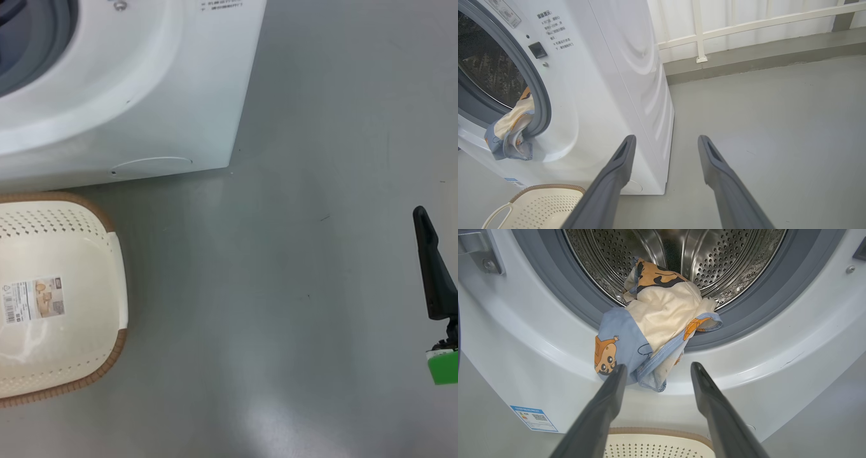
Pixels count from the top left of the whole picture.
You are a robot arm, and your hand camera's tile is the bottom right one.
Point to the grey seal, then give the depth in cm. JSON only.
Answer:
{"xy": [728, 332], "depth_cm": 21.0}

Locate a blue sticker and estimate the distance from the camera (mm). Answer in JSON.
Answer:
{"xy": [532, 417], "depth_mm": 326}

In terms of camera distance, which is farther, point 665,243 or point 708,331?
point 665,243

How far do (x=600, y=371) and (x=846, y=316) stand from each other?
0.978 ft

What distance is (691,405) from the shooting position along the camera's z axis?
0.944ft

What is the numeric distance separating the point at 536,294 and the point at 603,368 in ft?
0.37

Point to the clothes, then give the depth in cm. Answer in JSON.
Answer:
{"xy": [659, 367], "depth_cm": 20.2}

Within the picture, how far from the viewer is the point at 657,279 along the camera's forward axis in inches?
9.65

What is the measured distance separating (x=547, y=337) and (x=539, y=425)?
0.815 ft

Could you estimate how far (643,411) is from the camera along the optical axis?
0.989ft

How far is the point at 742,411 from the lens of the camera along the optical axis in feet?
0.98

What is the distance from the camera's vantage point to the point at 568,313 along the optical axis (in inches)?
7.74

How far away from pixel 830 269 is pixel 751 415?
0.27 m

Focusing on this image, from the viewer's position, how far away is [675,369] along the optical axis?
0.839ft

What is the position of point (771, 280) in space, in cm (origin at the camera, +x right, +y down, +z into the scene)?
(13.8, -7.9, 19.7)

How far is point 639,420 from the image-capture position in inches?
12.59

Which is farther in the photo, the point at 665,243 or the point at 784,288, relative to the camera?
the point at 665,243

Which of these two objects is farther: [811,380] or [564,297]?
[811,380]

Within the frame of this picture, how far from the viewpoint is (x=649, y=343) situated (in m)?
0.18

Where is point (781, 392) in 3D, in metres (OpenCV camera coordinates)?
(0.195, 0.081, 0.262)
